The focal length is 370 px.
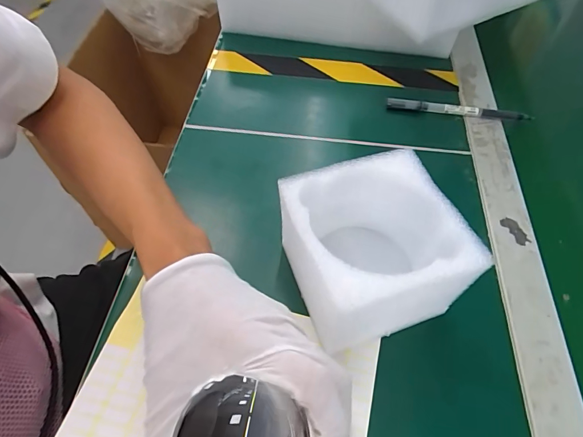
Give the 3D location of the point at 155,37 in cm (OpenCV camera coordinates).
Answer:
(-38.2, -51.1, 106.3)

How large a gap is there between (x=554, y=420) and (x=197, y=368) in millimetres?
240

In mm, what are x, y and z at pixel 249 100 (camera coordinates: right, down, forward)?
(-56, -159, 502)

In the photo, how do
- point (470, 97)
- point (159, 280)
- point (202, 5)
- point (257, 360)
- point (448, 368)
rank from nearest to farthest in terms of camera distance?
point (257, 360), point (159, 280), point (448, 368), point (470, 97), point (202, 5)

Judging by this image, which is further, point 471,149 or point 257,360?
point 471,149

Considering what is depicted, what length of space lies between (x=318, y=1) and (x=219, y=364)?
41.9cm

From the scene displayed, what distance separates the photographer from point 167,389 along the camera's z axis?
0.205 metres

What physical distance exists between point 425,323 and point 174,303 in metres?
0.183

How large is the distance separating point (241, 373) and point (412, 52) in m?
0.441

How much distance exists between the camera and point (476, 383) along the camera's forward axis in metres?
0.267

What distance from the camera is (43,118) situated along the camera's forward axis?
0.350m

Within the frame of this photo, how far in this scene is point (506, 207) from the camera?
342 millimetres

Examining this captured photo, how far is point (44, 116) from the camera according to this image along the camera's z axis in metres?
0.348

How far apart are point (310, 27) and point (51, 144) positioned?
332 mm

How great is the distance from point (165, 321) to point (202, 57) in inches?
44.08

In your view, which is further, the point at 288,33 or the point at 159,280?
the point at 288,33

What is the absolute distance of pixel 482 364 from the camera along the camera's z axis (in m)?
0.269

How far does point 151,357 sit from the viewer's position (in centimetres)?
21.7

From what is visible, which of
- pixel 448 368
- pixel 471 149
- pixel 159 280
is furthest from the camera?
pixel 471 149

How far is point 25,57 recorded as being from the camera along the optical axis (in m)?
0.297

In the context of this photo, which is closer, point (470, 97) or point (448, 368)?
point (448, 368)

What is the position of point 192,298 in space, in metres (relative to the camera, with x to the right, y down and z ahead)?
(-0.059, 0.048, 0.225)

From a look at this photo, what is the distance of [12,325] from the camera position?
0.404m
